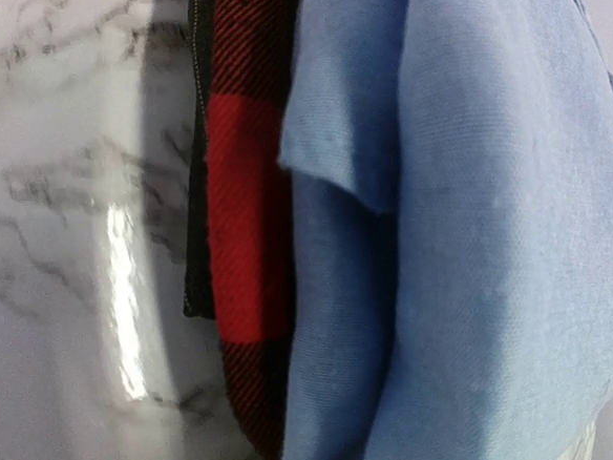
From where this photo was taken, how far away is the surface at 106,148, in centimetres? 7.4 centimetres.
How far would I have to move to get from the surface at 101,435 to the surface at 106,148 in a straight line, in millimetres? 67 millimetres.
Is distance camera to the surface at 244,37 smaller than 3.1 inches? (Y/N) Y.
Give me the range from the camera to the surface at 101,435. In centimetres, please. 6.3 centimetres.
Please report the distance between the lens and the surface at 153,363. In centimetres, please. 7.4 centimetres.
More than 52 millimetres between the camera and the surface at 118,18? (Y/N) Y.
